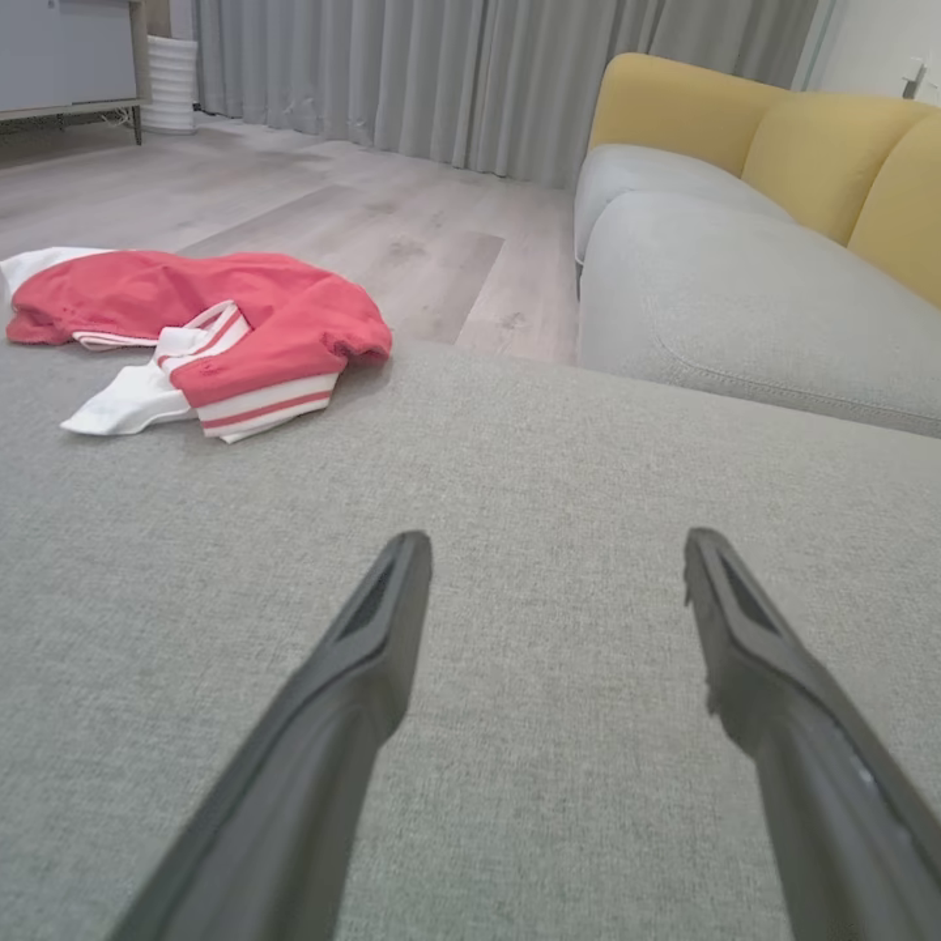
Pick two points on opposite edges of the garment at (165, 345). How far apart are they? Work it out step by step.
Physical size: about 22.0 cm
Endpoints: (11, 341), (389, 351)
Size in the image = sqrt((389 - 11)^2 + (351 - 341)^2) = 378 px
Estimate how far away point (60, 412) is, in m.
0.295
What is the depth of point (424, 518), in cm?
26.8
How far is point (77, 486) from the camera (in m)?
0.251
